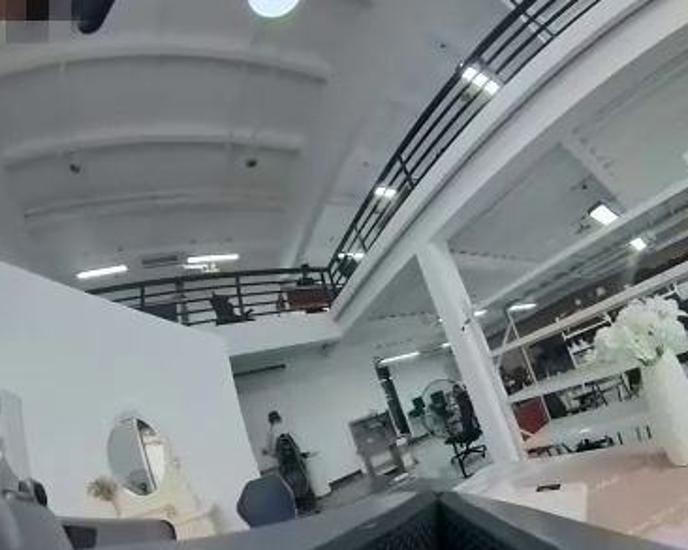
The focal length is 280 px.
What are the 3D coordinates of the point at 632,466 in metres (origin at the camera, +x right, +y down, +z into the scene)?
(0.459, 0.297, 0.227)

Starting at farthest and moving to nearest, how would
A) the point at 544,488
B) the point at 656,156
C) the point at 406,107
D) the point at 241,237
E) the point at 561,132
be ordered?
the point at 241,237 > the point at 406,107 > the point at 656,156 > the point at 561,132 > the point at 544,488

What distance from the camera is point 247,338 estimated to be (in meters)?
4.065

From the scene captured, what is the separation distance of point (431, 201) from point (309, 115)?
3.945m

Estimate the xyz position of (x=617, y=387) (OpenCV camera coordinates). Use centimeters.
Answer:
(364.5, 136.4, 242.2)

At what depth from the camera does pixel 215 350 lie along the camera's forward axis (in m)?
2.518

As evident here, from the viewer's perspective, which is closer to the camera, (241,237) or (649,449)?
(649,449)

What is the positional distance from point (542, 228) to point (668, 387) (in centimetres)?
370.4

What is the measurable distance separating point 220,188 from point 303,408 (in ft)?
15.420

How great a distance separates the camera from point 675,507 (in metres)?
0.098

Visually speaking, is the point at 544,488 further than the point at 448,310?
No

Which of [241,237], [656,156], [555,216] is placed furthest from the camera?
[241,237]

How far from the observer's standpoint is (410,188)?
3.141 metres

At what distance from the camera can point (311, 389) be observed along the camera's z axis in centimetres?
484.1

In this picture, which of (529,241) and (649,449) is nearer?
(649,449)

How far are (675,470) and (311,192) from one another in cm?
606.0

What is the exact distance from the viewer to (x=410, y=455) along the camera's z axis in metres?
4.570

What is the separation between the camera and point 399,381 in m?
5.657

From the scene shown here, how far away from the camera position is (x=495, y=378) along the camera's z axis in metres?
1.980

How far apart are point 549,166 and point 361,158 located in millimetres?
4673

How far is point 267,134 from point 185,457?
5369mm

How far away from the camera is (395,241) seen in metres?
3.063

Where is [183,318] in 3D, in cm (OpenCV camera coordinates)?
(-267.6, 58.7, 471.0)
